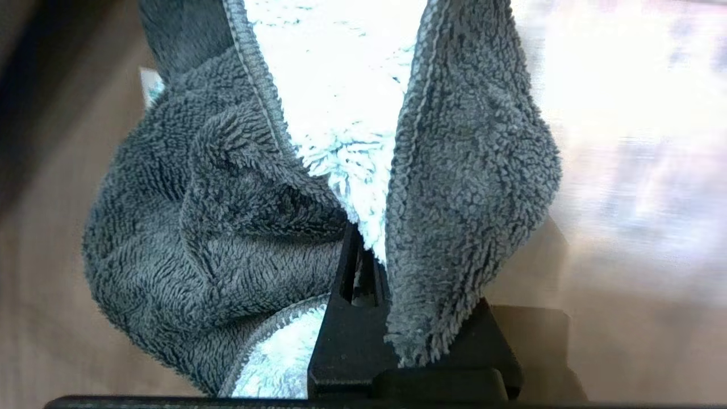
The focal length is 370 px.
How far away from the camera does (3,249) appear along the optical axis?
0.240 metres
